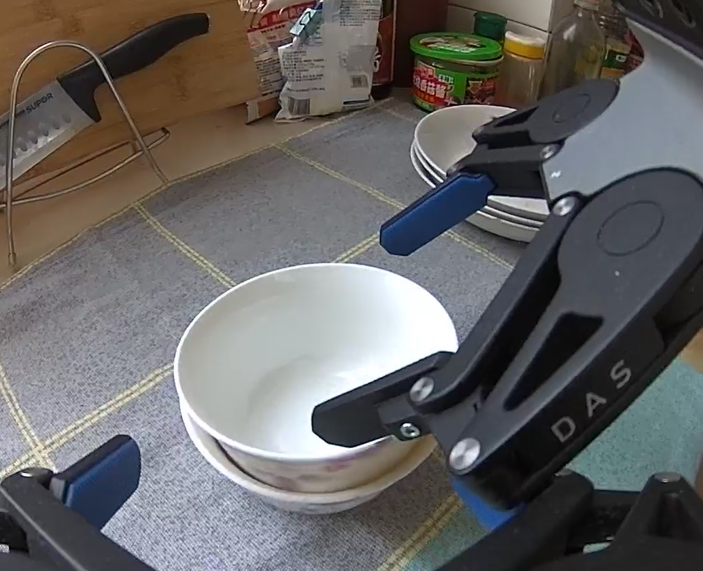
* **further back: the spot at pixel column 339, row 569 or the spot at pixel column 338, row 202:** the spot at pixel column 338, row 202
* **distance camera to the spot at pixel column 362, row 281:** 8.2 in
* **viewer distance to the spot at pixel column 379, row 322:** 8.2 in
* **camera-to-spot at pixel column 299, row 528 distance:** 8.0 in
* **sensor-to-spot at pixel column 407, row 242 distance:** 8.6 in
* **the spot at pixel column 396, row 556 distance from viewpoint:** 7.8 in
